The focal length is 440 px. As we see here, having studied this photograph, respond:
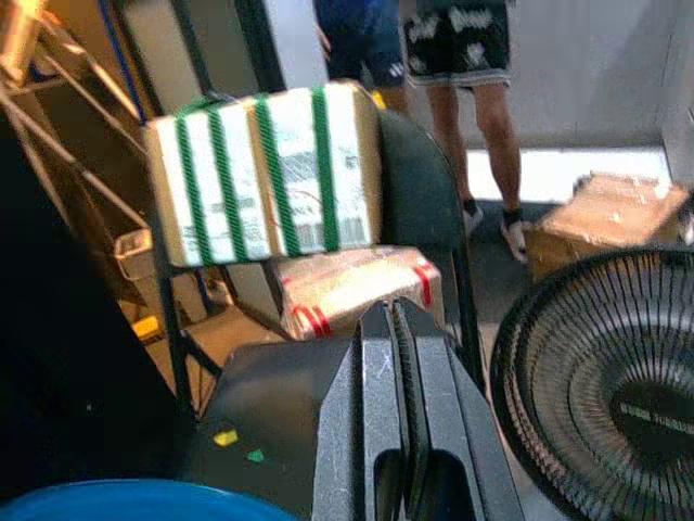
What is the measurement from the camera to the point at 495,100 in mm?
1157

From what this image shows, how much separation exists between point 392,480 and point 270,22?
3.661ft

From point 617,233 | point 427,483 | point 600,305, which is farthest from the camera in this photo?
point 617,233

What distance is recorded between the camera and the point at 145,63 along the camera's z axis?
3.420ft

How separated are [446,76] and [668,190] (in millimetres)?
619

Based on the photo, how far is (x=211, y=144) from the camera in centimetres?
47.3

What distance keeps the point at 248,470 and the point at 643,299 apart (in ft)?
1.578

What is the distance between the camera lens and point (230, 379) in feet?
2.238

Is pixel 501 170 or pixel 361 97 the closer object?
pixel 361 97

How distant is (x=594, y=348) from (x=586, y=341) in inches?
0.41

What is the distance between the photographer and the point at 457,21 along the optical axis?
3.675 feet

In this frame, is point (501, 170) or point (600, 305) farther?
point (501, 170)

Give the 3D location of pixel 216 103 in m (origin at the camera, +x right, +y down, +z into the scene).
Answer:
(-0.154, -0.174, 0.514)

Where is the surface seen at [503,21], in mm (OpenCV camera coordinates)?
(390, -577, 1098)

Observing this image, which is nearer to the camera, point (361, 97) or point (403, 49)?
point (361, 97)

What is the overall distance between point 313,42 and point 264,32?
0.587 ft

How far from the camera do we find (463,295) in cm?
54.5

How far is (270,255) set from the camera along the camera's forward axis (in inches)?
18.91

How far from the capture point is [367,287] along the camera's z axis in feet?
3.372

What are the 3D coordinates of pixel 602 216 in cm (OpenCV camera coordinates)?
(62.4, -8.7, 107.4)

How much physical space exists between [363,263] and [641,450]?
76.3 centimetres

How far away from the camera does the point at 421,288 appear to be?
100.8cm

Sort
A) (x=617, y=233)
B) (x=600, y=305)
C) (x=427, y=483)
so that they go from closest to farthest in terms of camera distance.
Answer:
(x=427, y=483), (x=600, y=305), (x=617, y=233)
